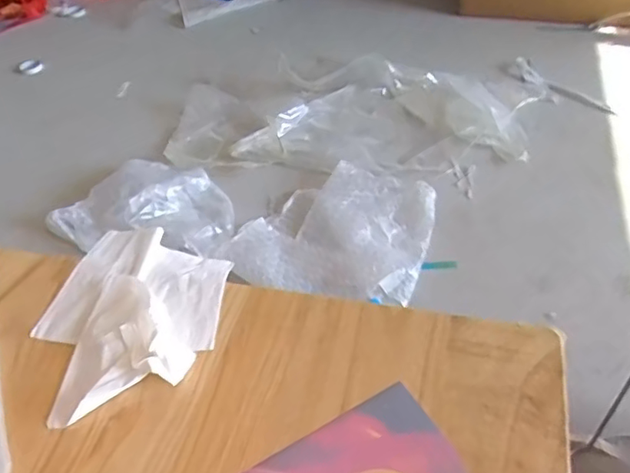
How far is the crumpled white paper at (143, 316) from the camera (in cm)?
58.0
